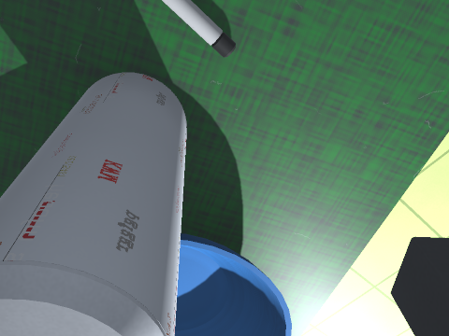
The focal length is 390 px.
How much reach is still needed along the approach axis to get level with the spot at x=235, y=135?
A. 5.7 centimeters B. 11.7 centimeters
B
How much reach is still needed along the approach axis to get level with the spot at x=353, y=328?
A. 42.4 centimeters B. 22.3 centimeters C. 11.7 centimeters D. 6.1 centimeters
C
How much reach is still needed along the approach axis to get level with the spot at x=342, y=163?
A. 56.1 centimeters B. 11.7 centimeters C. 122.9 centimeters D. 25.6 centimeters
B
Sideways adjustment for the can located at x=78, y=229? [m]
left 0.013 meters
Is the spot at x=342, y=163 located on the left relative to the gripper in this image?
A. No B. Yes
A
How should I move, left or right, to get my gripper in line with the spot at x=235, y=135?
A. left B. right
B
